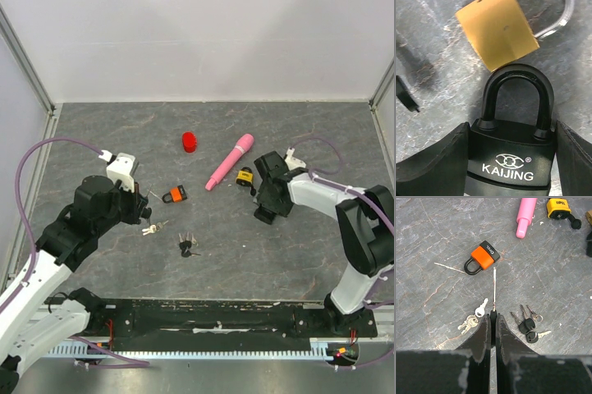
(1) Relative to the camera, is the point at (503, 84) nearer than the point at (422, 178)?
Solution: No
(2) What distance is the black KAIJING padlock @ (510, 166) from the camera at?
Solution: 13.1 cm
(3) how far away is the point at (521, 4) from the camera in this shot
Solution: 12.3 cm
